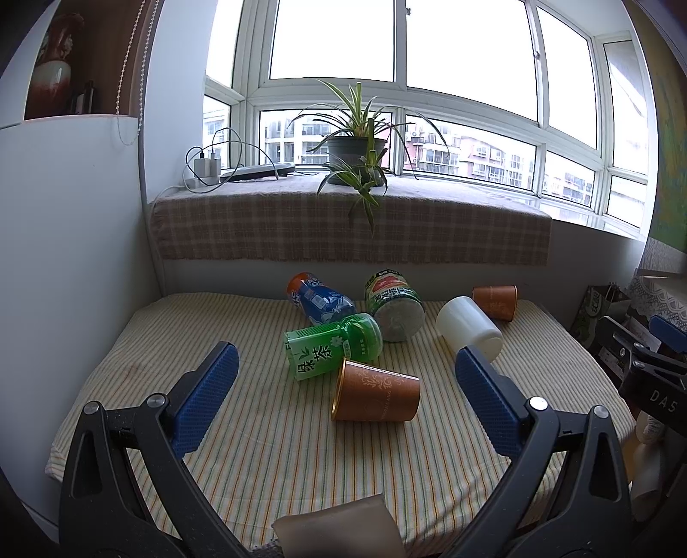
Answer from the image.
The white cup at pixel (470, 329) lies at roughly 324 mm from the camera.
Looking through the camera, the green tea bottle at pixel (333, 348) is about 306 mm away.
In the real scene, the green tea bottle at pixel (333, 348) and the white cup at pixel (470, 329) are separated by 186 mm, point to point.
The camera sees pixel (284, 110) at a depth of 1072 mm.
The distance between the lens and pixel (145, 263) is 479 mm.
The 3D distance between pixel (284, 110) and pixel (430, 103) comes to 703 mm.
Relative to the camera, pixel (430, 103) is deeper than pixel (222, 222) by 565 mm.
